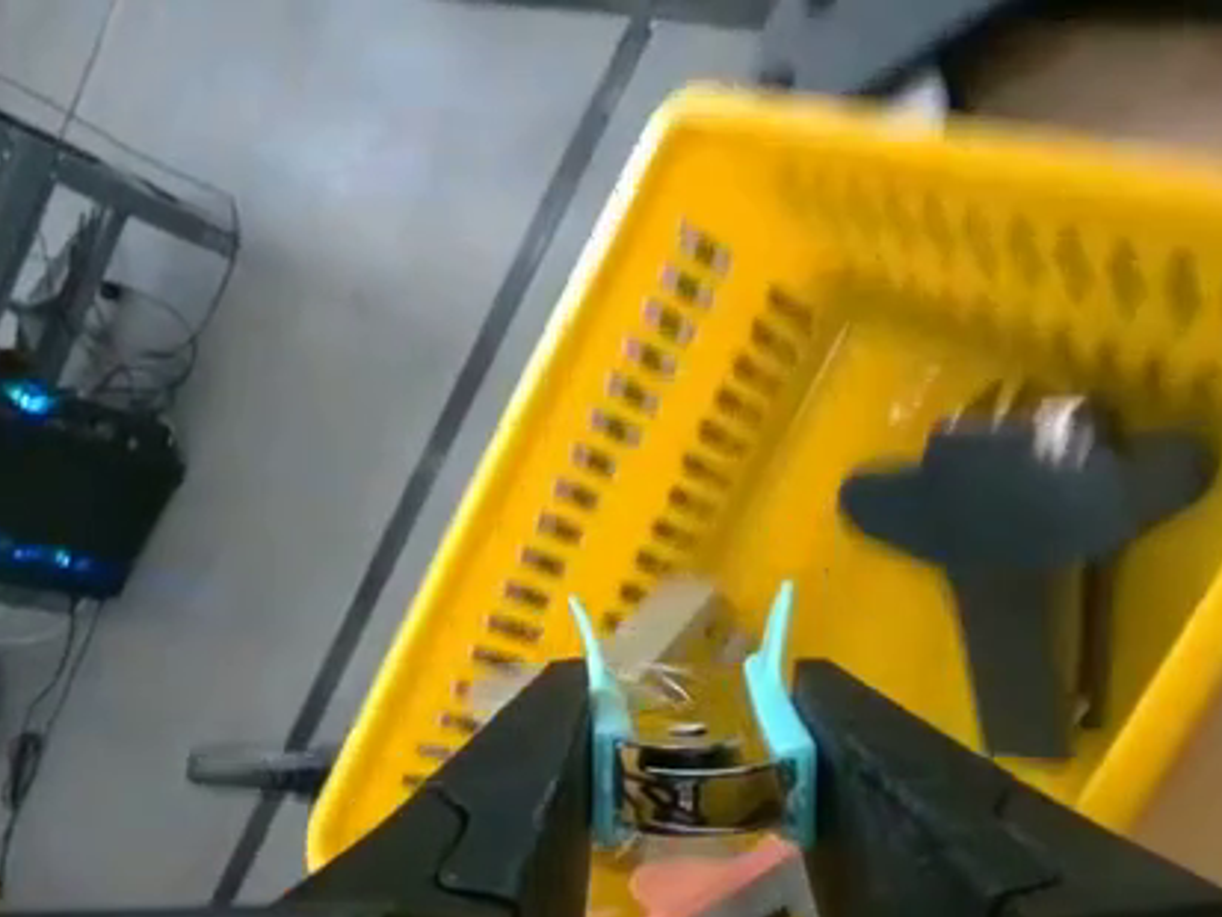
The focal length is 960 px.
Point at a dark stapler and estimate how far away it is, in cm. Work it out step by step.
Location: (1031, 548)
Edge pixels: (960, 614), (1213, 461)
Span in pixels = √((1213 - 960)² + (614 - 461)²) = 296 px
Actual span ≈ 4.1 cm
Distance from the camera = focal length · actual span / span in pixels = 960 · 4.1 / 296 = 13.3 cm
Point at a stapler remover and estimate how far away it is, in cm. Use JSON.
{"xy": [687, 752], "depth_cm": 9.0}
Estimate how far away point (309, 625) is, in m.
1.932
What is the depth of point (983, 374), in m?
0.174
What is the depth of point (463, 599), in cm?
18.2
